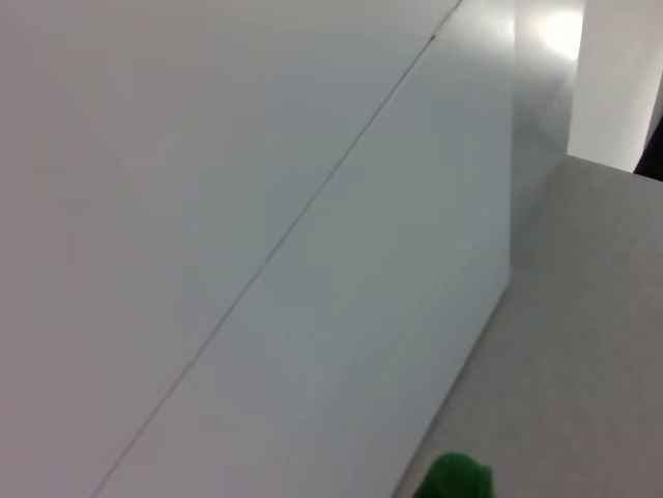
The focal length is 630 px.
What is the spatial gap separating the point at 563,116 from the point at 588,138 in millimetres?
315

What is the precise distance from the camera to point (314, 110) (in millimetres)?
518

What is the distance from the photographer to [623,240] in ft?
4.53

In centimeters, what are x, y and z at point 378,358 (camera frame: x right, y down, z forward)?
(7.1, 14.0, 83.0)

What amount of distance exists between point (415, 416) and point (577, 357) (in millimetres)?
386

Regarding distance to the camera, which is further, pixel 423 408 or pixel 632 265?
pixel 632 265

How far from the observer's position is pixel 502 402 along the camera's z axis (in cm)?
122.2

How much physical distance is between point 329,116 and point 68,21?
0.851ft

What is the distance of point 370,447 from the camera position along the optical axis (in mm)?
922

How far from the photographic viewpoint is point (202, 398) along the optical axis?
1.687 ft

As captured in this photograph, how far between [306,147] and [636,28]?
159.6cm

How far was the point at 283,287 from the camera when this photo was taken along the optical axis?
565mm

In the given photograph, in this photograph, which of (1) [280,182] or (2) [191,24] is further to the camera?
(1) [280,182]

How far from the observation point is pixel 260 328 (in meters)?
0.55

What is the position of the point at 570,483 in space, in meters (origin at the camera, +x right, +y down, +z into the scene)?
(0.431, 0.408, 1.119)

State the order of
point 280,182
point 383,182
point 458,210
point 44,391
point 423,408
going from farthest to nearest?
1. point 423,408
2. point 458,210
3. point 383,182
4. point 280,182
5. point 44,391

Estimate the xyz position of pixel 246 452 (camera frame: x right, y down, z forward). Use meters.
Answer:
(-0.075, 0.191, 0.603)

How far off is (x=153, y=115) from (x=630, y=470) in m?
1.08

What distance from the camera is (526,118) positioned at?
47.15 inches

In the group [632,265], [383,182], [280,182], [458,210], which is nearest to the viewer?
[280,182]

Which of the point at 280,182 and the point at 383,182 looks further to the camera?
the point at 383,182

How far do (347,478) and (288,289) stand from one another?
42.2 cm

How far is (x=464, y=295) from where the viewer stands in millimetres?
1091
